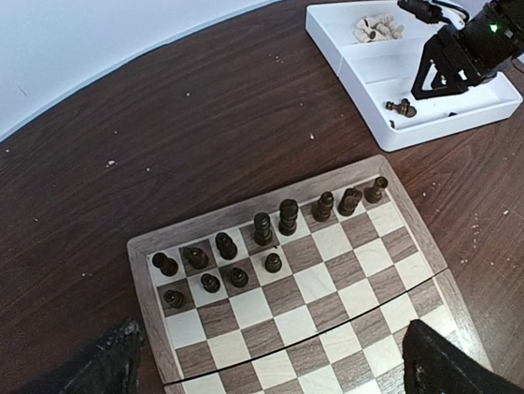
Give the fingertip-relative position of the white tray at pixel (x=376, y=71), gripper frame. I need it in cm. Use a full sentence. The hand-frame displacement from the fingertips to the white tray is 15.2cm right, 5.4cm up and 39.5cm forward.
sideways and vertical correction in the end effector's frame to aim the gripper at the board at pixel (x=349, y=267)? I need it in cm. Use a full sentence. To line the gripper up with the board at pixel (x=349, y=267) in its own frame, it should move 7.0cm right and 10.1cm down.
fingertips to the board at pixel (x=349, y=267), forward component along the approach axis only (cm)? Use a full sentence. Along the gripper's pointing direction, the board at pixel (x=349, y=267) lies ahead of the fingertips by 15.5cm.
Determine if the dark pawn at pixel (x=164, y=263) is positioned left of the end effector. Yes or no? yes
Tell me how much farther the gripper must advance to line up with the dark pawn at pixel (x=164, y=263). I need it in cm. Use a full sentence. The approach-axis offset between the TCP and the dark pawn at pixel (x=164, y=263) is 13.4cm.
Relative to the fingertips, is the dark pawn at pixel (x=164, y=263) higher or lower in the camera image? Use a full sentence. The dark pawn at pixel (x=164, y=263) is higher in the camera image.
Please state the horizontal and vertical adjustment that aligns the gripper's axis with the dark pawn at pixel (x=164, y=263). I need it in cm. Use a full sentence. In the tool frame, pointing the fingers straight at the dark pawn at pixel (x=164, y=263) calls for a shift of 9.2cm left and 8.1cm down.
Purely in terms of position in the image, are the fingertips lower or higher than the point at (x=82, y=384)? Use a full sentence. In the image, the fingertips appear higher than the point at (x=82, y=384).
